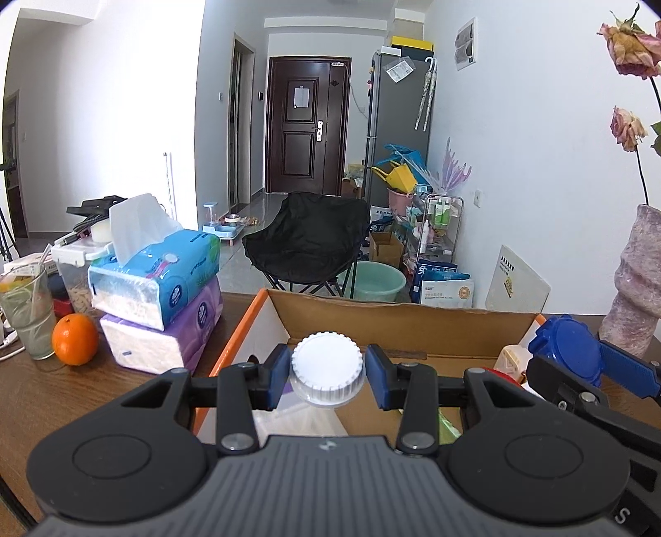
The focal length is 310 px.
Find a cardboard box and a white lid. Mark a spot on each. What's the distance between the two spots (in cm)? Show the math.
Cardboard box: pixel (386, 248), depth ≈ 202.5 cm
White lid: pixel (326, 375), depth ≈ 13.4 cm
Difference across the image ≈ 44.3 cm
Depth difference = 202.5 − 13.4 = 189.1 cm
Straight-line distance = √(difference across the image² + depth difference²) = √(44.3² + 189.1²) = 194.2 cm
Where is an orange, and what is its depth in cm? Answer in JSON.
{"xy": [74, 334], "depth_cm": 25.0}
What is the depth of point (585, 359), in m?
0.114
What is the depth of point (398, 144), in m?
2.528
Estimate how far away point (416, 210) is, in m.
1.952
